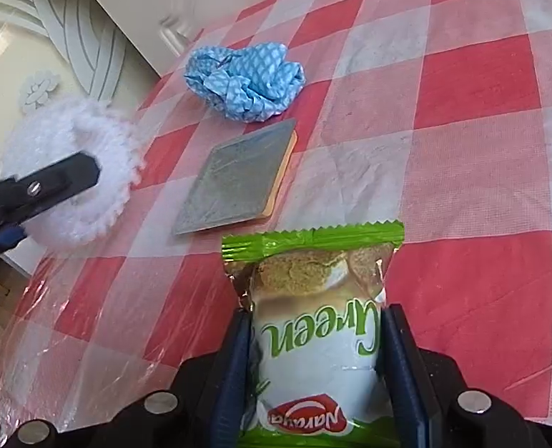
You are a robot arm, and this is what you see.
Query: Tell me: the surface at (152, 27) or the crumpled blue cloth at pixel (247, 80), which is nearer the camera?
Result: the crumpled blue cloth at pixel (247, 80)
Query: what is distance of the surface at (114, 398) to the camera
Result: 18.4cm
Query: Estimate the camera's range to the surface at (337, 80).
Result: 23.4cm
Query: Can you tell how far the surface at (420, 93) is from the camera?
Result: 18.6cm
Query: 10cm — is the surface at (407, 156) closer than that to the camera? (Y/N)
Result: N
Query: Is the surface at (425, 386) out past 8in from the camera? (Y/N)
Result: N
